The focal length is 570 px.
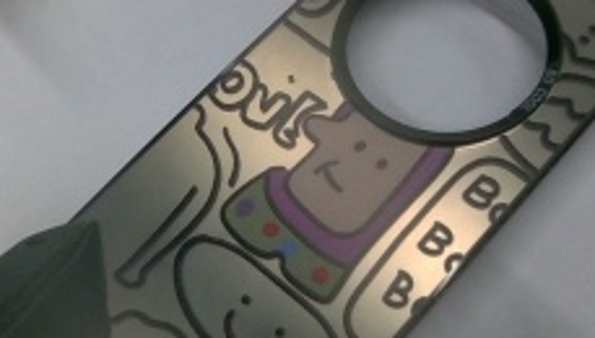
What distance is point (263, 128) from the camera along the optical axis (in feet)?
0.460

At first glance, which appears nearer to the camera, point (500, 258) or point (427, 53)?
point (500, 258)

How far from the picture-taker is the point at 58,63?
17.3cm

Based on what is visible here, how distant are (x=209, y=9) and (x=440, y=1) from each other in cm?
6.7

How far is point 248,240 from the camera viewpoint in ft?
0.426

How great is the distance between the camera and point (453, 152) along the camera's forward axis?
0.130 meters

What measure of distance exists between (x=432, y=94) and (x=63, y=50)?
11.1 cm

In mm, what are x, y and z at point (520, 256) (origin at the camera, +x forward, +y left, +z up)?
(130, -52, -20)

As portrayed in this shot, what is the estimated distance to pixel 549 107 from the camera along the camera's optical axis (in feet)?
0.430

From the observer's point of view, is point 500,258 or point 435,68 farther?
point 435,68

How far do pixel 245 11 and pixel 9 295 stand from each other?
121mm

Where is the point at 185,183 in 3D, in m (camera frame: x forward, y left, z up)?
(0.138, 0.027, -0.004)

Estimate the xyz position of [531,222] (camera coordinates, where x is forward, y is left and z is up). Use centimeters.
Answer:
(13.2, -5.6, -1.3)

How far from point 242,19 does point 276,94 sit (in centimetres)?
3.7

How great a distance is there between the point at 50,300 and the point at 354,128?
8.4 cm

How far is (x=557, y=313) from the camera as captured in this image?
0.124 m

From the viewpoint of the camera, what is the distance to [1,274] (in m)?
0.070

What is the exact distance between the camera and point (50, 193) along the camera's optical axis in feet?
0.515

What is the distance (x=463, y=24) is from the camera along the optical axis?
6.11 inches

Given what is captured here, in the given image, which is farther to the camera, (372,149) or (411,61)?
(411,61)

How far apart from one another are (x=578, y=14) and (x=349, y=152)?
67 mm
